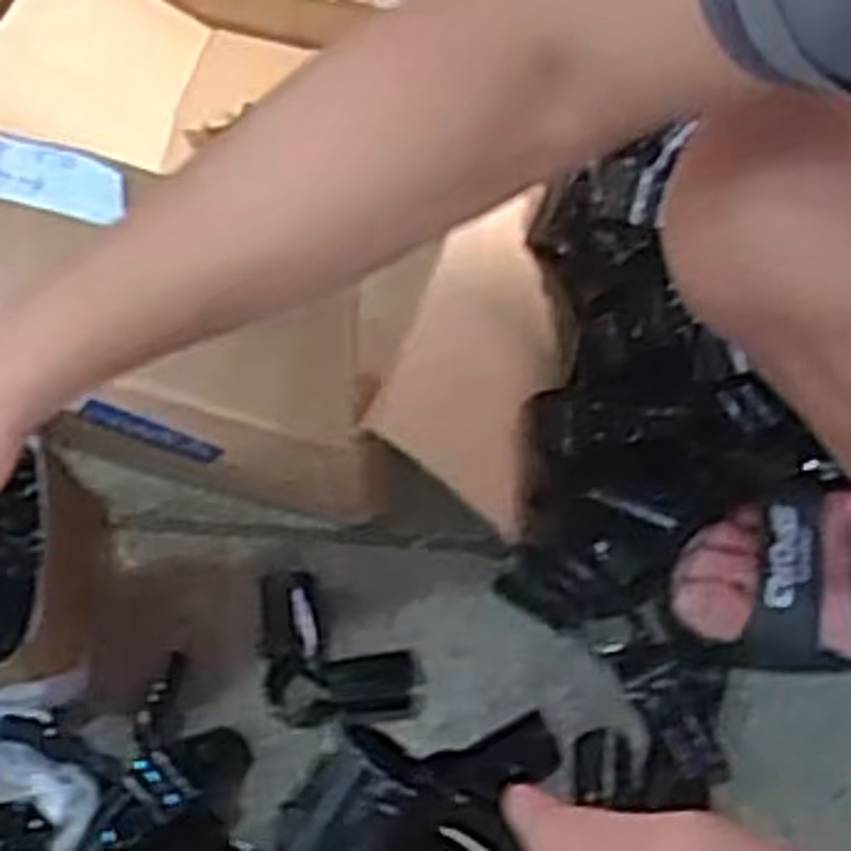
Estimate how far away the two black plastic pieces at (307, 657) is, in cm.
78.9
